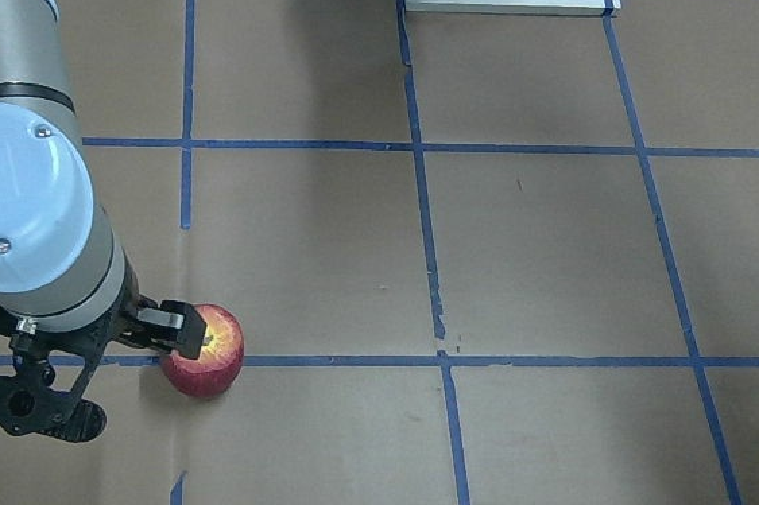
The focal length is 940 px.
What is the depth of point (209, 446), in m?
0.813
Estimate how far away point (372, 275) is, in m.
0.905
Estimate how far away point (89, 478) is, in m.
0.797
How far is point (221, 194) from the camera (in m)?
0.943
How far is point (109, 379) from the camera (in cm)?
84.5
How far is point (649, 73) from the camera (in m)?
1.043
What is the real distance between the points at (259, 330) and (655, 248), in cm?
40.9
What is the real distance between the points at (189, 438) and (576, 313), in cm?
38.6
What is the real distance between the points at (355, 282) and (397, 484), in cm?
19.4
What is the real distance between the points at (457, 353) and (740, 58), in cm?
51.1
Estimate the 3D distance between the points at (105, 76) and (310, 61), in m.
0.224
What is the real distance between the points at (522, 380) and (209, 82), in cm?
44.1
